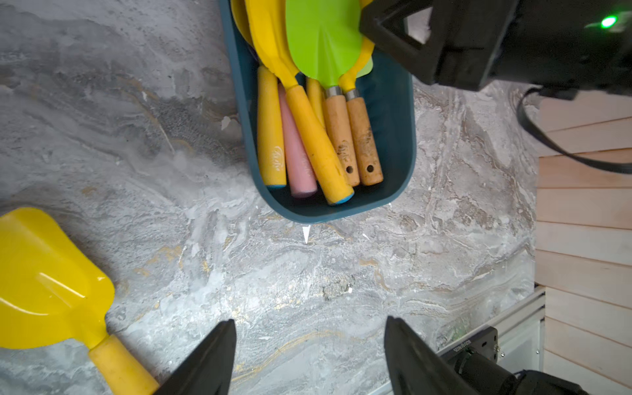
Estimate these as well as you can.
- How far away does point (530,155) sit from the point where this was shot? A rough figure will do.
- 0.44 m.
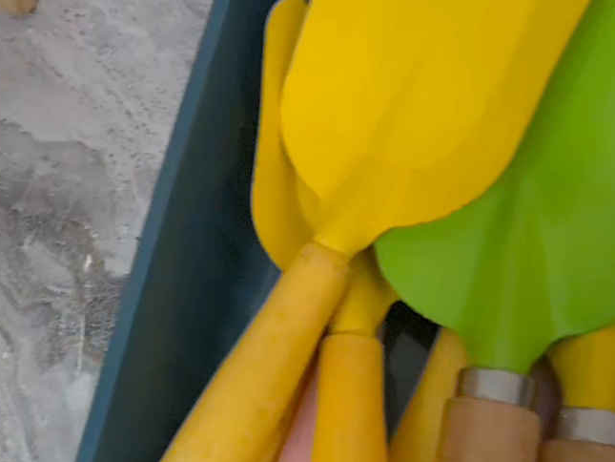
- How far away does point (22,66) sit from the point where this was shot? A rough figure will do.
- 0.30 m.
